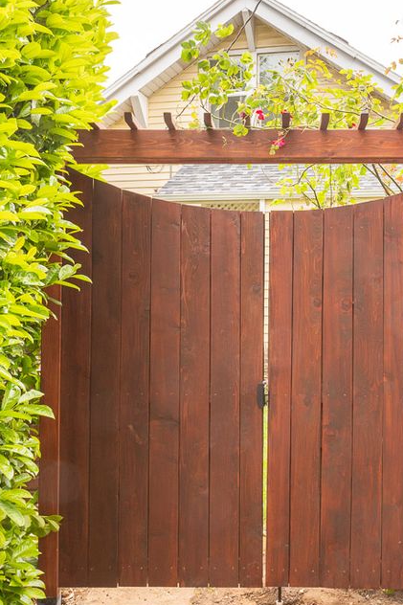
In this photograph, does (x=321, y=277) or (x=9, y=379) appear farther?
(x=321, y=277)

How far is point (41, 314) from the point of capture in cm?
258

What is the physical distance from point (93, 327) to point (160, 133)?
95 cm

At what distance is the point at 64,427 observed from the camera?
3.26 metres

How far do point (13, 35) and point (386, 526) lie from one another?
256cm

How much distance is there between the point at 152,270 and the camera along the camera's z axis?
3.24 metres

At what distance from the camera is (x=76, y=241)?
284cm

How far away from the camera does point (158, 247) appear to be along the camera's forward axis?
10.6 feet

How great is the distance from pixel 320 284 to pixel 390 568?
4.40 feet

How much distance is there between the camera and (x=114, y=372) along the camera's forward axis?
326cm

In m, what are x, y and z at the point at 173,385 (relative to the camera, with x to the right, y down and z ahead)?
(-0.12, 0.38, 3.25)

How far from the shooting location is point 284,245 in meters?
3.19

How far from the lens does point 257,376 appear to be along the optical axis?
10.5ft

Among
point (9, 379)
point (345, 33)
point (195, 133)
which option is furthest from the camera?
point (345, 33)

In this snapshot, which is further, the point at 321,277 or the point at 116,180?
the point at 116,180

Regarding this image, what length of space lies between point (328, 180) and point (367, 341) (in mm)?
1899

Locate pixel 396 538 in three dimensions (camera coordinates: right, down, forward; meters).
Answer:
(0.90, 1.08, 3.17)

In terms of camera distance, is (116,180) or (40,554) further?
(116,180)

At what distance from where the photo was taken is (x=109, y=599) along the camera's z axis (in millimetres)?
3533

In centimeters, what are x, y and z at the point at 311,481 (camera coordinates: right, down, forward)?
(51, 83, 321)

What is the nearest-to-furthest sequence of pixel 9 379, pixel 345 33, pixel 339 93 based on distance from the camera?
1. pixel 9 379
2. pixel 339 93
3. pixel 345 33

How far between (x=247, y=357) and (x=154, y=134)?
1.11 meters

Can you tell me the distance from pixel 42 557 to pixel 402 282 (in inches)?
79.7
